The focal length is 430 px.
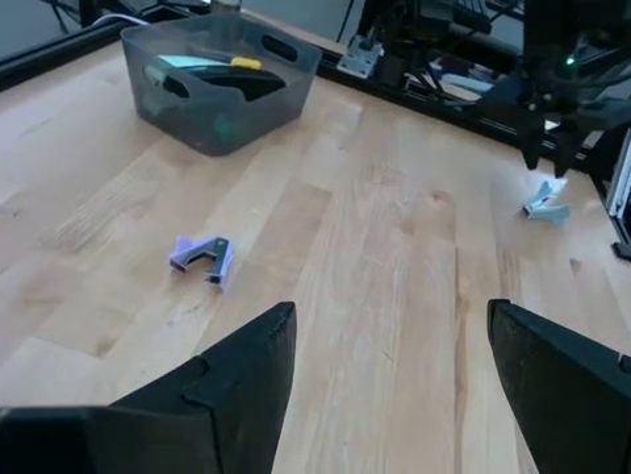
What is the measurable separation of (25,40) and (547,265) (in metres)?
2.679

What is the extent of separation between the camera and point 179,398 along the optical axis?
0.203 feet

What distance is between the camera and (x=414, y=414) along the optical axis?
0.288 meters

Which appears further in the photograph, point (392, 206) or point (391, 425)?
point (392, 206)

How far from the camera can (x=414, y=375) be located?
0.311 meters

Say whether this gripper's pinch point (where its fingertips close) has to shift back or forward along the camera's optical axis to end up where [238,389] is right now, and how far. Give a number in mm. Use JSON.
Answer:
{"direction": "back", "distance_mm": 40}

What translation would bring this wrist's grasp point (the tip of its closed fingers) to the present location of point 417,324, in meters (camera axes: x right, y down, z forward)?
(0.065, 0.052, 0.238)

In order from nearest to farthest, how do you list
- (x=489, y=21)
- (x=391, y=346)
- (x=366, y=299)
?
(x=391, y=346) < (x=366, y=299) < (x=489, y=21)

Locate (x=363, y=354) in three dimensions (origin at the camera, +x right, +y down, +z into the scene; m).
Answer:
(0.036, 0.088, 0.315)

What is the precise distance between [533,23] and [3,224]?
50.9cm

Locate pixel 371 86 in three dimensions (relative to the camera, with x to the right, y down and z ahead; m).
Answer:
(0.088, -0.233, 0.657)

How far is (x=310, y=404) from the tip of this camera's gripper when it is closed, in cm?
19.4

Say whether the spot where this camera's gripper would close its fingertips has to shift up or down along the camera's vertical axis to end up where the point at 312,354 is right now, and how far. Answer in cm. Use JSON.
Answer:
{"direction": "down", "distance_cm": 6.4}

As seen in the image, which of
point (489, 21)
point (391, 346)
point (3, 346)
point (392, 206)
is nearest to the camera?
point (3, 346)

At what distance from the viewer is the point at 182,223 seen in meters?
0.374

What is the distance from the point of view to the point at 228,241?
13.92 inches

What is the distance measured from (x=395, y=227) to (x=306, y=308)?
0.149m

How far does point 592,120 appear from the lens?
0.402 metres

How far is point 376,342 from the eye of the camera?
1.065ft

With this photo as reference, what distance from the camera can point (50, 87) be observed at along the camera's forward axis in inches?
18.71

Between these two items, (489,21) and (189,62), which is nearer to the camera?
(189,62)

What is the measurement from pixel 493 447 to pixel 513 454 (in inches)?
0.58

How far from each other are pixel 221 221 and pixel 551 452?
0.338 metres

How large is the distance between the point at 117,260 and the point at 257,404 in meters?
0.289

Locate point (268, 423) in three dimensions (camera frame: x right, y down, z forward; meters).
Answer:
(-0.009, 0.036, 0.084)

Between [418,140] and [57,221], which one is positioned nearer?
[57,221]

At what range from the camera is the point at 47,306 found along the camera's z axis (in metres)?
0.292
